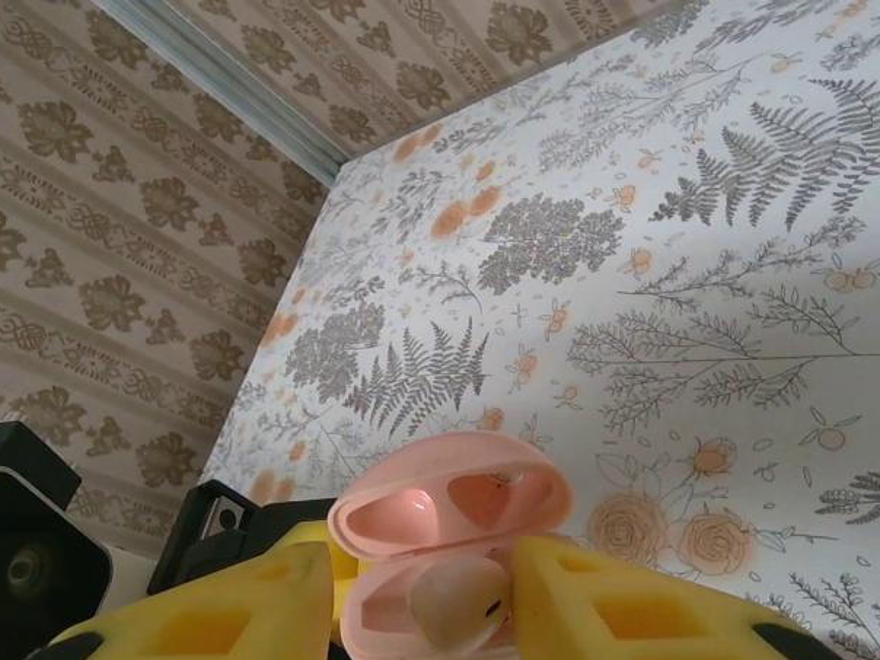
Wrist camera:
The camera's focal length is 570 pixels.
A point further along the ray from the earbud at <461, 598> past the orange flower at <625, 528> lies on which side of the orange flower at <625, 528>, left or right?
Right
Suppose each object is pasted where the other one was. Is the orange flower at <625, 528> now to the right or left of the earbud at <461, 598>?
Left
